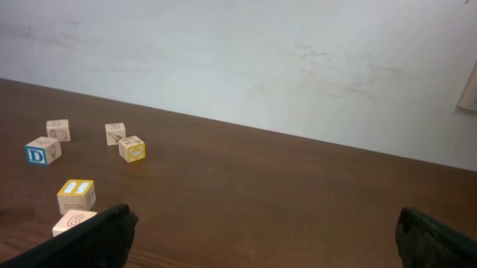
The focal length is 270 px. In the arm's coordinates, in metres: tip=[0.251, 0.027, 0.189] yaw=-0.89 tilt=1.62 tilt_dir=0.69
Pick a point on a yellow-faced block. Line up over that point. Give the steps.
Yellow-faced block: pixel (76, 195)
Where the gripper would land: below the picture
Error right in the picture ≈ -0.203 m
Error up in the picture ≈ 0.188 m
Picture right, in the arm's axes = (cos(yaw), sin(yaw)) = (cos(-0.89), sin(-0.89)) = (0.629, -0.777)
Picture up, in the arm's axes = (-sin(yaw), cos(yaw)) = (0.777, 0.629)
Move = error right × picture right + error up × picture up = -0.203 × (0.629, -0.777) + 0.188 × (0.777, 0.629) = (0.018, 0.276) m
Goal = tip + move = (0.251, 0.027) + (0.018, 0.276) = (0.269, 0.303) m
Length of the move = √(0.018² + 0.276²) = 0.277 m
Lined up before the move (within 0.02 m)? 0.277 ≥ 0.02, so no
